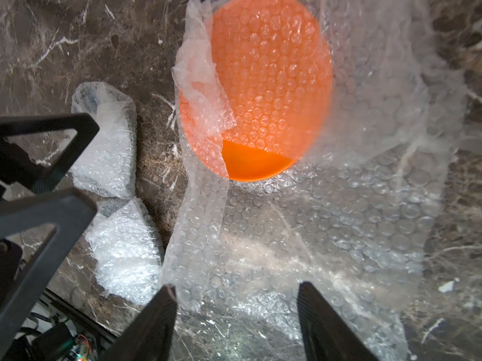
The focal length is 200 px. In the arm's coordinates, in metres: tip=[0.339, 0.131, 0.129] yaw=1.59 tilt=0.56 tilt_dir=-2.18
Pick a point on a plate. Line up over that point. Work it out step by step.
Plate: pixel (255, 162)
Spot straight below the gripper: (292, 217)
Gap right in the picture ~ -0.035 m
Gap up in the picture ~ 0.050 m
Picture right, in the arm's axes = (cos(yaw), sin(yaw)) = (cos(1.59), sin(1.59)) = (-0.019, 1.000)
Picture up, in the arm's axes = (-sin(yaw), cos(yaw)) = (-1.000, -0.019)
Move = gap right * picture right + gap up * picture up = -0.035 * (-0.019, 1.000) + 0.050 * (-1.000, -0.019) = (-0.049, -0.036) m
Goal = tip + move = (0.339, 0.131) + (-0.049, -0.036) = (0.290, 0.095) m
Length of the move = sqrt((-0.049)**2 + (-0.036)**2) = 0.061 m
Lined up already (within 0.02 m)? 0.061 >= 0.02, so no
